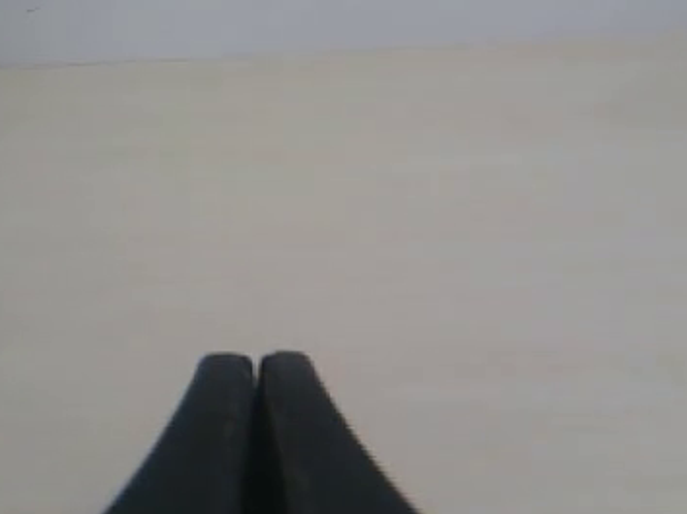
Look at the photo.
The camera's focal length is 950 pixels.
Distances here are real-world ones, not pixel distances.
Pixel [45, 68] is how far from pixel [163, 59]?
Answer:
8.3 cm
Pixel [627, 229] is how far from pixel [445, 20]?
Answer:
23.5 cm
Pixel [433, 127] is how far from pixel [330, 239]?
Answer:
13.5 cm
